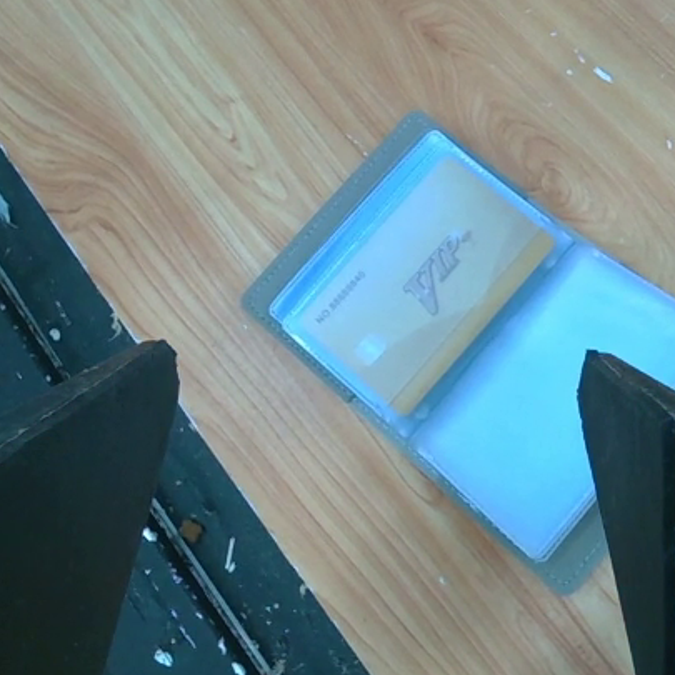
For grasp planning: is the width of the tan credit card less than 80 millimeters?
yes
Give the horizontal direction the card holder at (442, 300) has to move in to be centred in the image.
left
